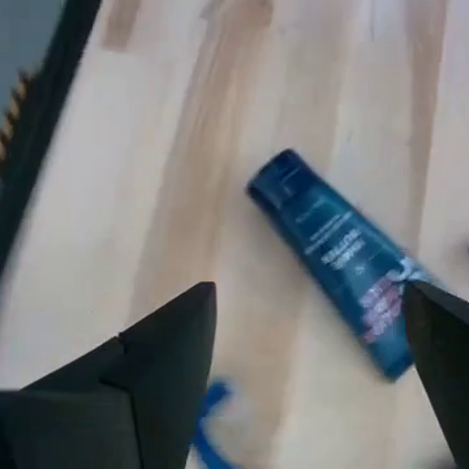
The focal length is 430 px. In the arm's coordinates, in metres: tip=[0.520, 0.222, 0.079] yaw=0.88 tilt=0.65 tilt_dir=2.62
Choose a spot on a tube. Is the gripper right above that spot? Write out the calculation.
Tube: at (340, 261)
Where the gripper would land: (325, 326)
Offset right in the picture ≈ 0.008 m
Offset up in the picture ≈ 0.026 m
Picture right, in the arm's axes = (cos(yaw), sin(yaw)) = (cos(0.88), sin(0.88)) = (0.637, 0.771)
Picture up, in the arm's axes = (-sin(yaw), cos(yaw)) = (-0.771, 0.637)
Move = offset right · picture right + offset up · picture up = 0.008 · (0.637, 0.771) + 0.026 · (-0.771, 0.637) = (-0.015, 0.023) m
Target = tip + move = (0.520, 0.222) + (-0.015, 0.023) = (0.505, 0.245) m
Distance to move = √((-0.015)² + 0.023²) = 0.027 m
Lined up (within 0.02 m)? 0.027 ≥ 0.02, so no
